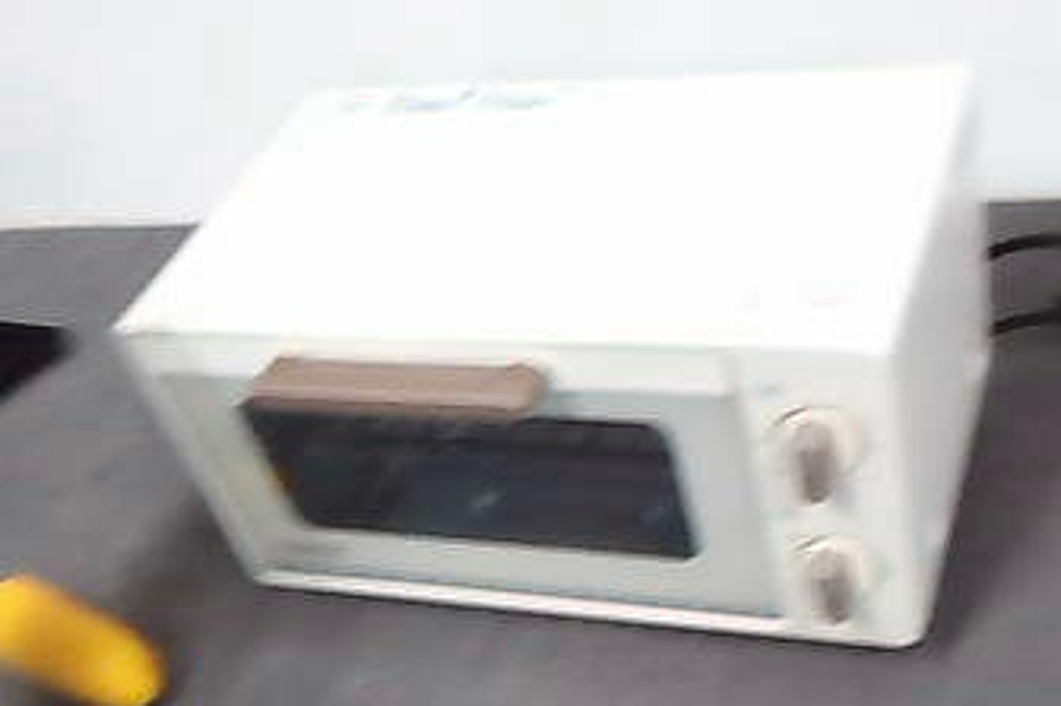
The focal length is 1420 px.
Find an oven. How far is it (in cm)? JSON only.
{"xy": [609, 223], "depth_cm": 62.9}
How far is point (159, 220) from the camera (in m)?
1.140
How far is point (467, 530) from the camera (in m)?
0.696
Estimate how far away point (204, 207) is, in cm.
112.0
